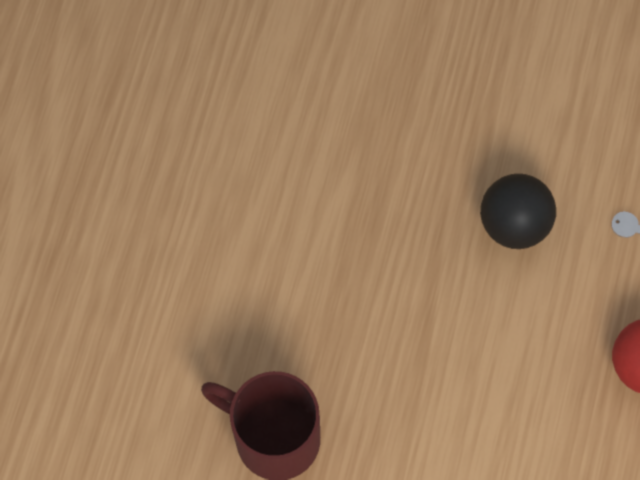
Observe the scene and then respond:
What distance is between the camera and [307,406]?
1560 millimetres

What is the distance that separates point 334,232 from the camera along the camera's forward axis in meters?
1.645

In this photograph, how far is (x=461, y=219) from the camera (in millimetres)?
1647

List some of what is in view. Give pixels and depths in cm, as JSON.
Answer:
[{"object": "mug", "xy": [271, 423], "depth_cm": 158.0}]

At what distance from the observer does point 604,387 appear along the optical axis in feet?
5.224

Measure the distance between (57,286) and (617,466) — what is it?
546 millimetres

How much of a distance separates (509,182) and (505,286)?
10.3 centimetres

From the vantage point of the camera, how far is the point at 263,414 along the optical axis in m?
1.583

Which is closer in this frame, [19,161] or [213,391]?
[213,391]

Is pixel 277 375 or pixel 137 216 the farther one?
pixel 137 216

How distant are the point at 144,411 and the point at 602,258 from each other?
1.487ft

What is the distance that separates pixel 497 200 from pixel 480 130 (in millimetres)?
115

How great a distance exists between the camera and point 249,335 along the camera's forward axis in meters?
1.612

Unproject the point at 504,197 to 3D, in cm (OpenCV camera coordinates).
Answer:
(16.9, -3.9, 158.3)

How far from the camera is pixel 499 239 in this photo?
159.8cm

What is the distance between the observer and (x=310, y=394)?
149.6cm

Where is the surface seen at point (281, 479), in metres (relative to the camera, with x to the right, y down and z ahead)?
(-0.035, 0.217, 1.562)
